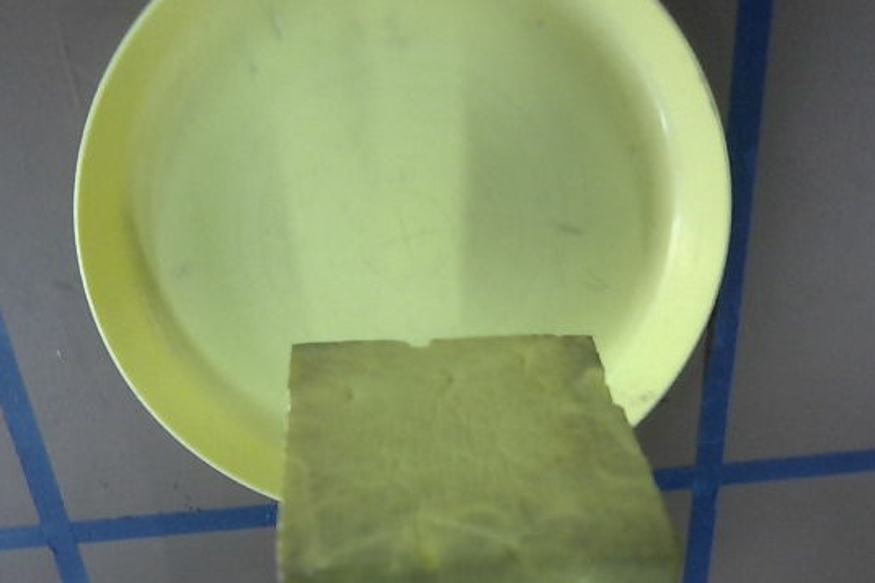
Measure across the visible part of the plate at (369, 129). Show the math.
Physical span ≈ 19.7 cm
Edge pixels: (77, 246), (717, 115)
Span in pixels = √((717 - 77)² + (246 - 115)²) = 653 px
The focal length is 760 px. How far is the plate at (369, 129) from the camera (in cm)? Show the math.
Depth = focal length · physical span / span in pixels = 760 · 19.7 / 653 = 22.9 cm
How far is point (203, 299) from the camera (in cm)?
25.6
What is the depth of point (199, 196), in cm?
24.1
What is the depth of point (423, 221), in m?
0.25
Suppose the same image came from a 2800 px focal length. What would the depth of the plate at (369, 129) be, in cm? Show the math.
Depth = focal length · physical span / span in pixels = 2800 · 19.7 / 653 = 84.5 cm
